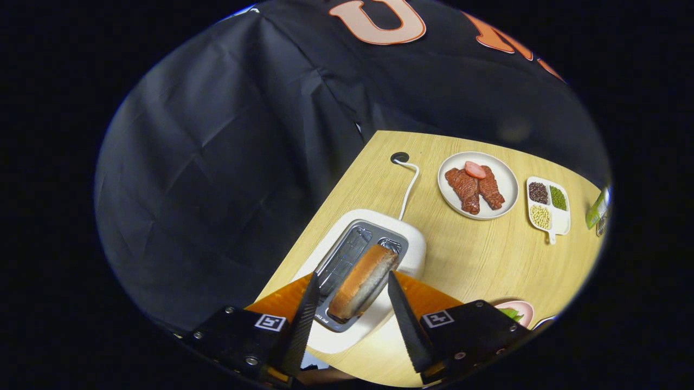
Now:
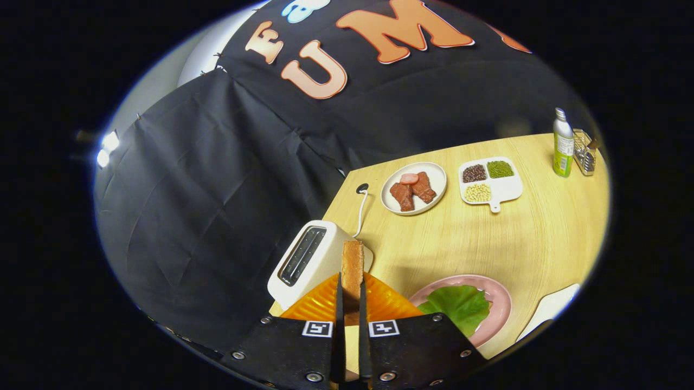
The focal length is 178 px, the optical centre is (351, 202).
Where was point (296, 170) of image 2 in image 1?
[304, 114]
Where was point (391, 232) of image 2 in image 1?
[446, 232]
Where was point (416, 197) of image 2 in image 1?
[481, 198]
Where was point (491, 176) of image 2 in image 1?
[553, 203]
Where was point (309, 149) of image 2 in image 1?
[328, 93]
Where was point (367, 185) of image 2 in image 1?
[407, 156]
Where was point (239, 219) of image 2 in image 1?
[220, 169]
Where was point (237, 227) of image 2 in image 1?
[215, 180]
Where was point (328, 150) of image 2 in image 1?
[351, 100]
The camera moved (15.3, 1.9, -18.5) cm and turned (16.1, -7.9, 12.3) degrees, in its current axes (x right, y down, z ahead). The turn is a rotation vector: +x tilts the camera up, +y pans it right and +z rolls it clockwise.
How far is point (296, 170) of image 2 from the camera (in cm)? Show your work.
Same point in image 1: (304, 114)
Lens distortion: too large to triangulate
Estimated depth ≈ 102.9 cm
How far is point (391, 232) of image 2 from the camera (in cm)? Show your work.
Same point in image 1: (446, 232)
Lens distortion: too large to triangulate
Estimated depth ≈ 45.2 cm
